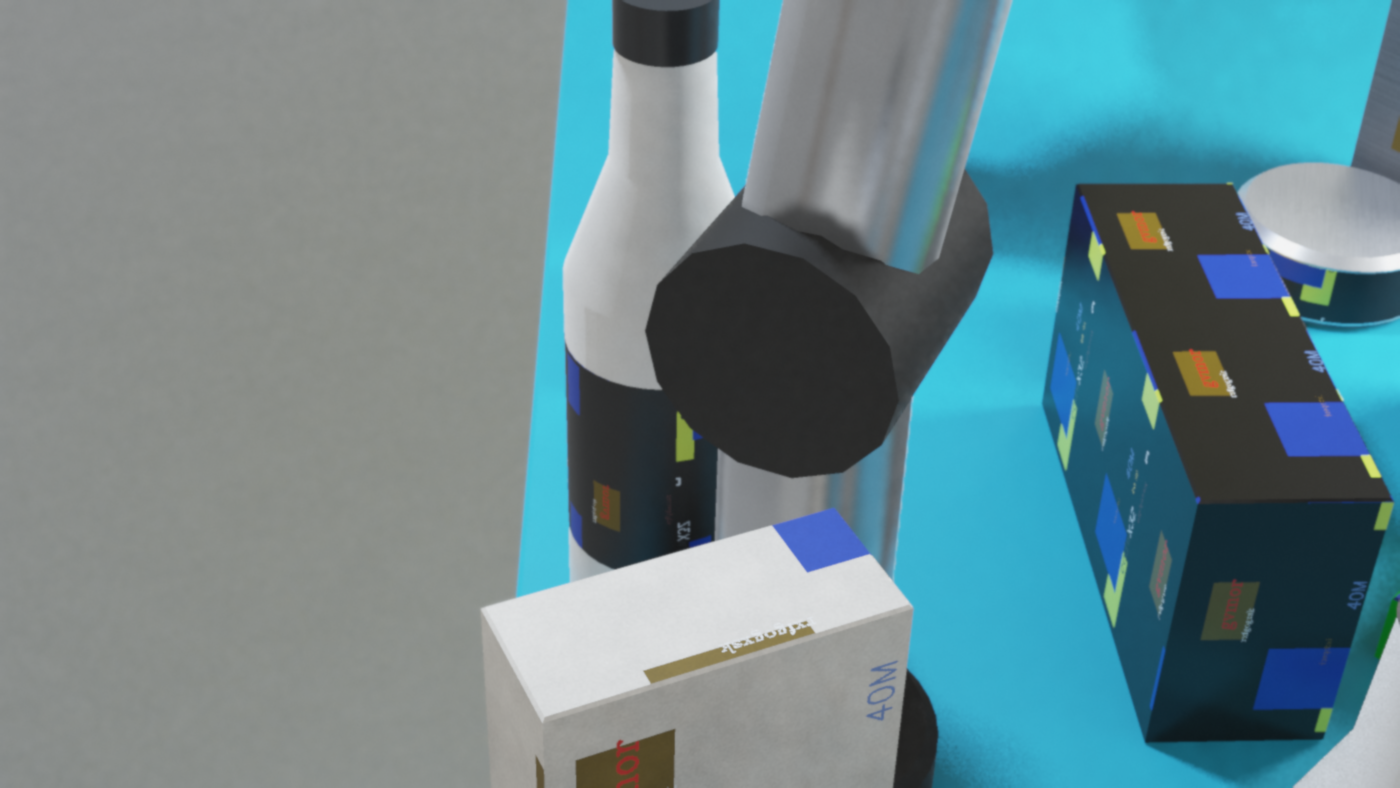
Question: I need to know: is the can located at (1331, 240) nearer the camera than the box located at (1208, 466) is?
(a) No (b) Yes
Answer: a

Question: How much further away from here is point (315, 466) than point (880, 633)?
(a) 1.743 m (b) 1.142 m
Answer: a

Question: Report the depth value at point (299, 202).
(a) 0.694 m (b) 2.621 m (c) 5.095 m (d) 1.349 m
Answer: b

